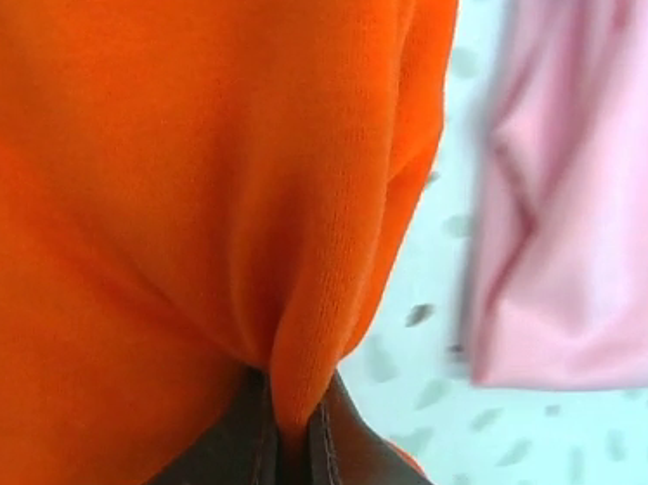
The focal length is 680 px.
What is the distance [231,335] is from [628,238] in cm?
18.0

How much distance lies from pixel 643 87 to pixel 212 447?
0.704 feet

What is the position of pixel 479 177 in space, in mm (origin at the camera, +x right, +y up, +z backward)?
(56, 23, -251)

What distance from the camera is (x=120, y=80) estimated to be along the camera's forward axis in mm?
126

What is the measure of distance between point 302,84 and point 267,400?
53mm

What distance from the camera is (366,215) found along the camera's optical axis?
0.113m

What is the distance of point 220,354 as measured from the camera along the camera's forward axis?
13.5 centimetres

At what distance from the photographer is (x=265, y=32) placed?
0.121m

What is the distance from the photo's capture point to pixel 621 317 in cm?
25.7

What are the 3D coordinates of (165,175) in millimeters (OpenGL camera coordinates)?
(-29, 12, -125)

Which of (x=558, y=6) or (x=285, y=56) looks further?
(x=558, y=6)

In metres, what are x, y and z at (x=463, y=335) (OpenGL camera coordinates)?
(0.052, -0.035, -0.254)

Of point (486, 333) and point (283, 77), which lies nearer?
point (283, 77)

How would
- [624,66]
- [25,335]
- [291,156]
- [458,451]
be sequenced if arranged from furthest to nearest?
1. [458,451]
2. [624,66]
3. [25,335]
4. [291,156]

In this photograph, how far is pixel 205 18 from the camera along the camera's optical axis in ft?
0.414

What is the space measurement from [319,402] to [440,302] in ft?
0.462

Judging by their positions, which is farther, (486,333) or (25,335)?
(486,333)

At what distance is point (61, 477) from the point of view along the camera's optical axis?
141 mm

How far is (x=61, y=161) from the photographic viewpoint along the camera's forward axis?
0.130 meters

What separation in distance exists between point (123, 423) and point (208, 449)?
0.178 ft

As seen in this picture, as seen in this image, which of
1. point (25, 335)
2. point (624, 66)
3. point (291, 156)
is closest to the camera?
point (291, 156)

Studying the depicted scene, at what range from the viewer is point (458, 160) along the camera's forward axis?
0.803 feet
